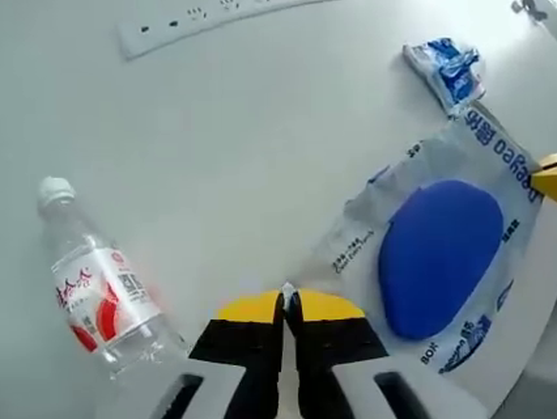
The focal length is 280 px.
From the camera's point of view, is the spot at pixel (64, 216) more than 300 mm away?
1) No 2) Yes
1
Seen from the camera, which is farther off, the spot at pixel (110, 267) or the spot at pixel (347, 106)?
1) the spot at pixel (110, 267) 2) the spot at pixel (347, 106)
2
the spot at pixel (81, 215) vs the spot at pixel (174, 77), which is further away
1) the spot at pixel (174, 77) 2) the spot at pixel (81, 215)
1
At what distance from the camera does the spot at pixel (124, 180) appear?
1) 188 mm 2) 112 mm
1
